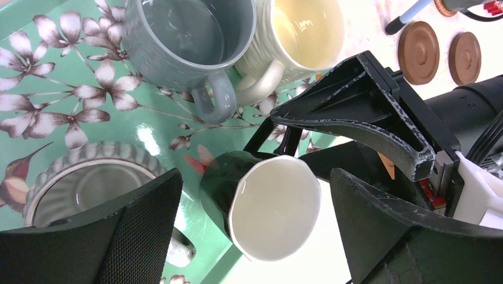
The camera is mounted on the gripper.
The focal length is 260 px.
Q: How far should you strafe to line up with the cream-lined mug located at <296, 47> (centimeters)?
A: Close to 5.0 cm to the right.
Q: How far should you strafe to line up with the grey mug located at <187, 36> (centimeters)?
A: Close to 7.0 cm to the left.
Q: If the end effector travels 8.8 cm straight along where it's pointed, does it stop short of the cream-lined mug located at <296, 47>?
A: Yes.
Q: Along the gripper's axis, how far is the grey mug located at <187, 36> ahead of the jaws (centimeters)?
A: The grey mug located at <187, 36>: 17.0 cm.
